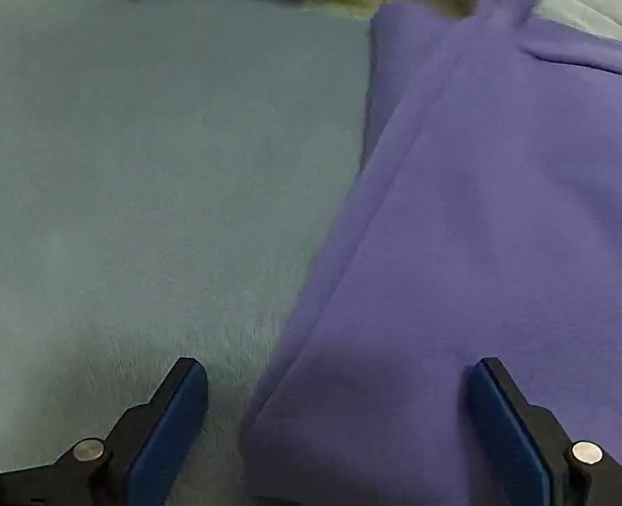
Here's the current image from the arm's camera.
Operator: Is the surface at (405, 184) nearer the camera than the surface at (388, 385) is? (yes/no)
Robot: No.
Operator: What's the depth of the pale blue blanket at (23, 202) in this frame? Reply in plain English.
Robot: 0.135 m, roughly.
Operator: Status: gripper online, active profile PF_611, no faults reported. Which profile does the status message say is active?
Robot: PF_611
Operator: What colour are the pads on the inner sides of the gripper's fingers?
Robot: Dark blue
Operator: The pale blue blanket at (23, 202) from the purple sweatshirt at (543, 216), distance? Reply in plain English.
Robot: Approximately 0.187 m.
Operator: Estimate the true distance between the surface at (218, 400) and the surface at (405, 184). Reply in plain English.
Robot: It's about 0.085 m.
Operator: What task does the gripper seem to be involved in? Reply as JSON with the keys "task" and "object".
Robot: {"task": "handling or folding fabric", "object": "soft cloth item"}
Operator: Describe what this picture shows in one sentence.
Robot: A two-fingered gripper is positioned over a piece of fabric lying on a soft, fuzzy surface.
